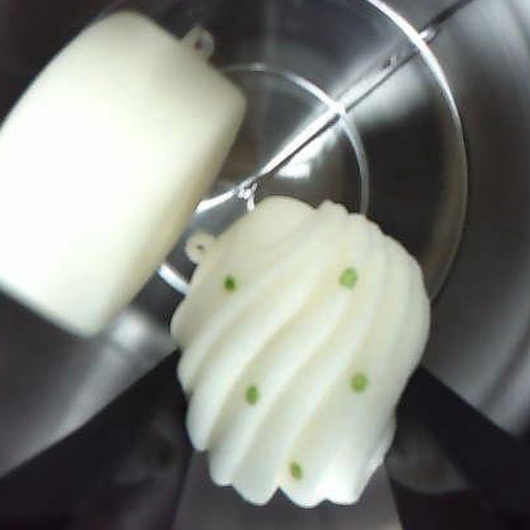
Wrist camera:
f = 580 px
Operator: A person stands in front of the camera, facing it. Which of their hands, left or right, is nearer to the smooth bun at 93,221?
Robot: right
Operator: If the gripper drifted off the ridged bun at 300,358 and ended up over the smooth bun at 93,221, which way did it drift, right or left?
Robot: left
